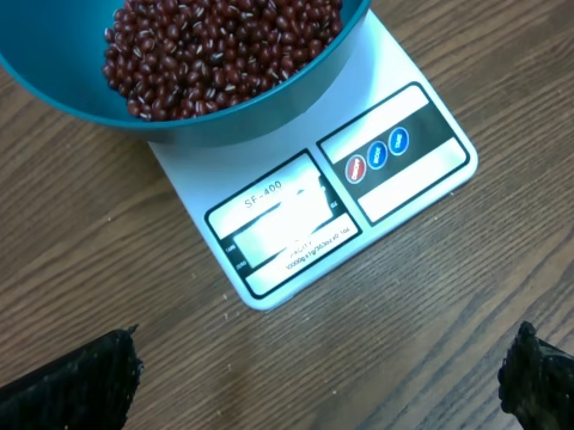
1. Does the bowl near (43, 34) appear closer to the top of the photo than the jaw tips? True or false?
true
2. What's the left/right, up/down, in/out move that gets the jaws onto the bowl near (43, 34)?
left by 12.9 cm; up by 7.0 cm; forward by 12.2 cm
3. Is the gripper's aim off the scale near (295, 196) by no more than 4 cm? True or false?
true
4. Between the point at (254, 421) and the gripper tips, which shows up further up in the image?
the gripper tips
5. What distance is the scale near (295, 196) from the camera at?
21.2 cm
